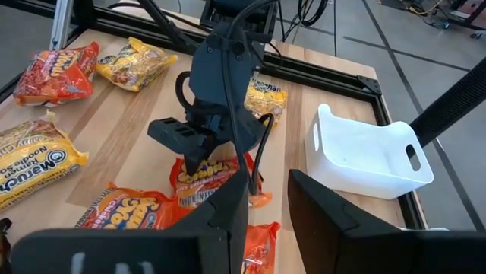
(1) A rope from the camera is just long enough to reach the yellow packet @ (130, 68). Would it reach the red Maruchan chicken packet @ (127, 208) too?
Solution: yes
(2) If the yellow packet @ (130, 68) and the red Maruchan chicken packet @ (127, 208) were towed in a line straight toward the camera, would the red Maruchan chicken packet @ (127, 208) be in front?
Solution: yes
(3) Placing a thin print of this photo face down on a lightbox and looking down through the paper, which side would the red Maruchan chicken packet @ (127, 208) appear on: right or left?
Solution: right
